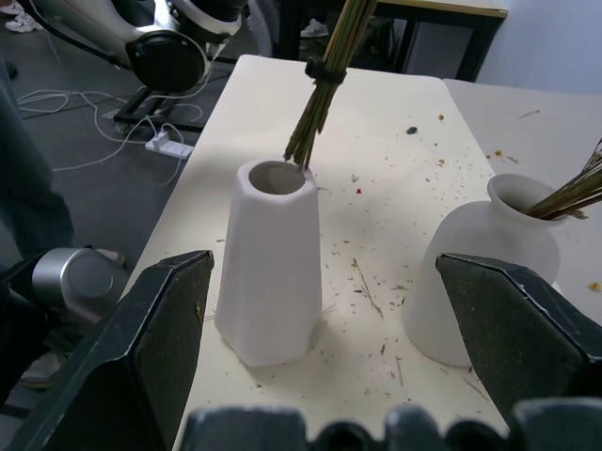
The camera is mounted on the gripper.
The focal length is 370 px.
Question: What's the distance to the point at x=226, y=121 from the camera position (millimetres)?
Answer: 509

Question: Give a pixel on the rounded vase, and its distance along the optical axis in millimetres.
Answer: x=450, y=240, 234 millimeters

